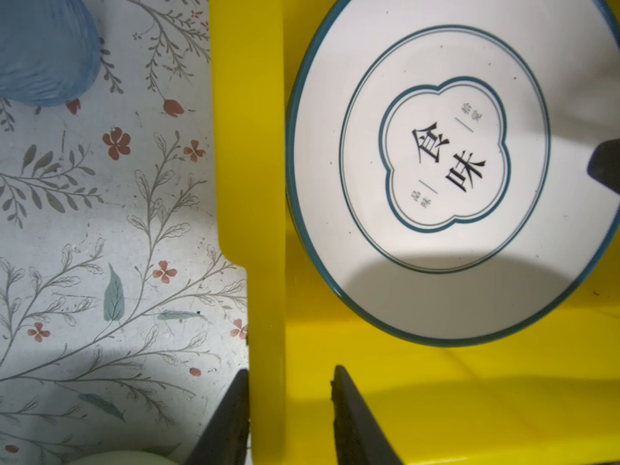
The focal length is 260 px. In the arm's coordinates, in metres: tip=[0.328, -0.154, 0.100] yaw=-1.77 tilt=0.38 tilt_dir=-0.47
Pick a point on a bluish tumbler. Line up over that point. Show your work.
Bluish tumbler: at (17, 49)
Spot straight below the gripper: (287, 384)
Error right in the image ≈ -0.109 m
Error up in the image ≈ 0.120 m
Image right, in the arm's axes = (cos(yaw), sin(yaw)) = (cos(-1.77), sin(-1.77)) = (-0.198, -0.980)
Image up, in the arm's axes = (-sin(yaw), cos(yaw)) = (0.980, -0.198)
Move = error right × image right + error up × image up = -0.109 × (-0.198, -0.980) + 0.120 × (0.980, -0.198) = (0.139, 0.083) m
Target = tip + move = (0.328, -0.154) + (0.139, 0.083) = (0.467, -0.071) m
Length of the move = √(0.139² + 0.083²) = 0.162 m
Lined up to begin with (within 0.02 m)? 0.162 ≥ 0.02, so no
